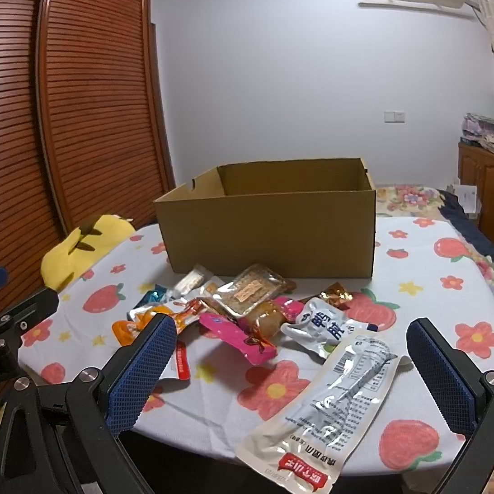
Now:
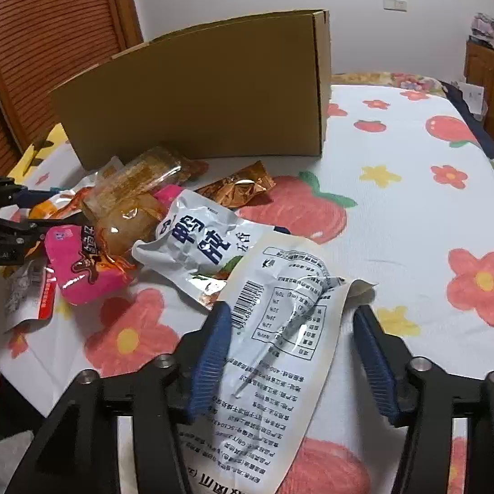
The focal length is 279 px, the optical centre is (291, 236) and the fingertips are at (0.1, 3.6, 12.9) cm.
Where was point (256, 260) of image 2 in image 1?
[351, 341]
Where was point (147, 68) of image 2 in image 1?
[249, 211]
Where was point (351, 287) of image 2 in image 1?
[400, 360]
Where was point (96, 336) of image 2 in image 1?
[248, 391]
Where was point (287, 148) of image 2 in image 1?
[350, 273]
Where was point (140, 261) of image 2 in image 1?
[288, 338]
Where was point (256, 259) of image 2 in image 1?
[352, 341]
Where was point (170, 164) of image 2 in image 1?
[274, 280]
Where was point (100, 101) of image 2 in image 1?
[209, 225]
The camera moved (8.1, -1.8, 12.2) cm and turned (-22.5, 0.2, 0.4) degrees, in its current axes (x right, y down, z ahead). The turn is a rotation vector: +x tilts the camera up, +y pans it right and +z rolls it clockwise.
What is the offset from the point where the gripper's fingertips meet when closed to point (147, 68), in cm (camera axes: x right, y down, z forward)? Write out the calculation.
In image 1: (249, 211)
Lens distortion: too large to triangulate
Estimated depth ≈ 18.0 cm
Right of the camera ≈ -12.1 cm
Down from the camera ≈ -14.1 cm
From the fingertips = (right, down, depth) - fingertips = (-12.1, -14.1, 18.0) - (0.1, 3.6, 12.9) = (-12.2, -17.7, 5.1) cm
Between the fingers? no
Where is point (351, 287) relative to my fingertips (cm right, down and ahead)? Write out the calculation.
In image 1: (400, 360)
Lens distortion: too large to triangulate
Estimated depth ≈ 13.5 cm
Right of the camera ≈ 3.0 cm
Down from the camera ≈ 2.6 cm
From the fingertips = (right, down, depth) - fingertips = (3.0, 2.6, 13.5) - (0.1, 3.6, 12.9) = (2.9, -1.0, 0.6) cm
Between the fingers? maybe
